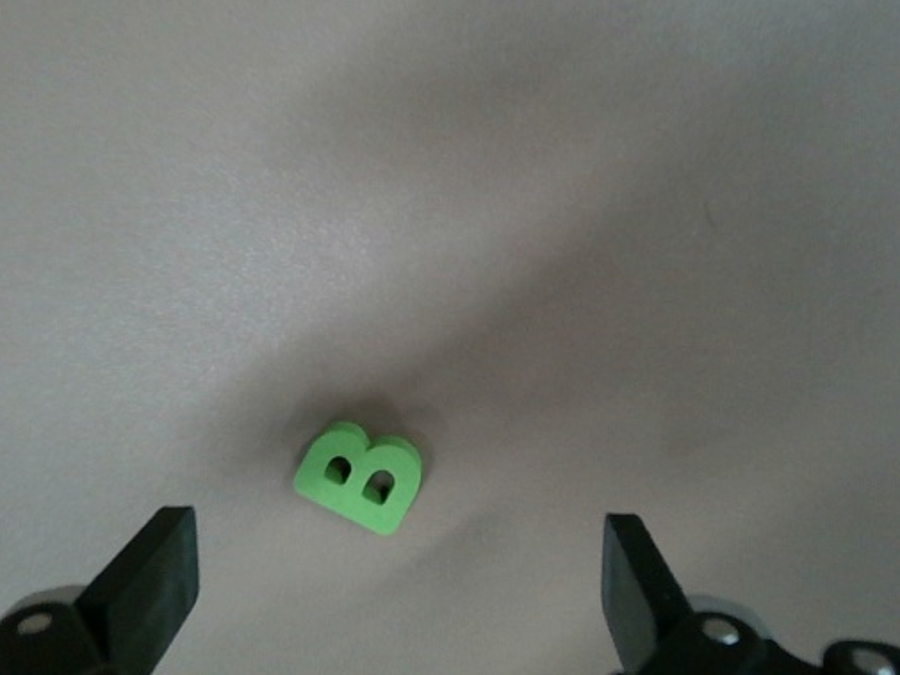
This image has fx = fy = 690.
For alignment with the small green letter near x=360, y=478, how much vertical motion in the tool frame does the gripper need in centimeters? Digits only. Count down as positive. -0.8
What is the lateral distance, with direction, from the gripper tips to the small green letter near x=360, y=478 in centimeters? Digits only. Use signs: + is left. 1.2
